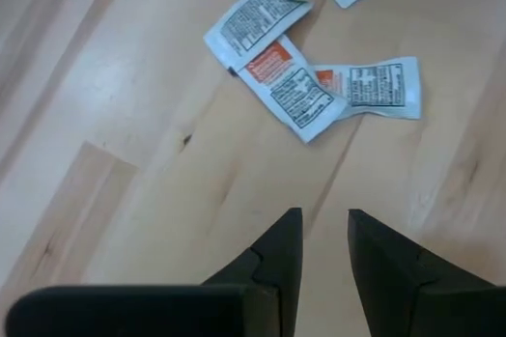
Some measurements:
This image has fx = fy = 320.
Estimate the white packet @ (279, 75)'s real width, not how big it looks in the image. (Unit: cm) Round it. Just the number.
3
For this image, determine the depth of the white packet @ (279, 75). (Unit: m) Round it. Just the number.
0.15
